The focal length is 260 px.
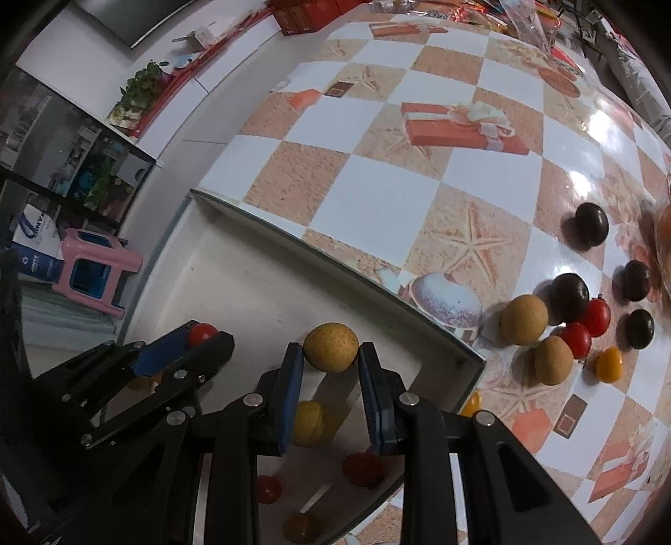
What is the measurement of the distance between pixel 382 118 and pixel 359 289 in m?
0.139

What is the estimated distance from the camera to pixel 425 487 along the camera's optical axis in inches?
1.65

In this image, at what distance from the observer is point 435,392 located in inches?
4.70

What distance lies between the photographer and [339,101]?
7.24 inches

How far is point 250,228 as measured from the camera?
175 mm

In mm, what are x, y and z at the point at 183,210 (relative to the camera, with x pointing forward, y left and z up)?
(165, 108, 57)

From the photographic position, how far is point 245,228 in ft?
0.581

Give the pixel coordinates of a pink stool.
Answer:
[94,273]

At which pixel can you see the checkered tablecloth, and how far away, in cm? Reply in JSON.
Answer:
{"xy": [377, 201], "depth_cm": 15.4}

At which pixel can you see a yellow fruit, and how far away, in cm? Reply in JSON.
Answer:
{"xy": [308, 424], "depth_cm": 11.2}

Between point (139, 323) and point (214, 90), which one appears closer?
point (139, 323)

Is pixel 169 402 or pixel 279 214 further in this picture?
pixel 279 214

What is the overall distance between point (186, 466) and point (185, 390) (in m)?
0.053

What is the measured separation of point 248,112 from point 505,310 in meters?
1.435

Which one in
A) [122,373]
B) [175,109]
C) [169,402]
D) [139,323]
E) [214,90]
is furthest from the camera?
[214,90]

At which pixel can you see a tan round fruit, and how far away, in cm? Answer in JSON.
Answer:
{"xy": [331, 346], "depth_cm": 11.3}

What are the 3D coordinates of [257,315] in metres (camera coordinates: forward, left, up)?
(0.159, 0.046, -0.018)

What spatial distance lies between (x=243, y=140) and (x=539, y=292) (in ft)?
0.871

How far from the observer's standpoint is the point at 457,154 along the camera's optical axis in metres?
0.144

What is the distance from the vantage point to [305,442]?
0.111m

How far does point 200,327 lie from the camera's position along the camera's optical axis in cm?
14.7
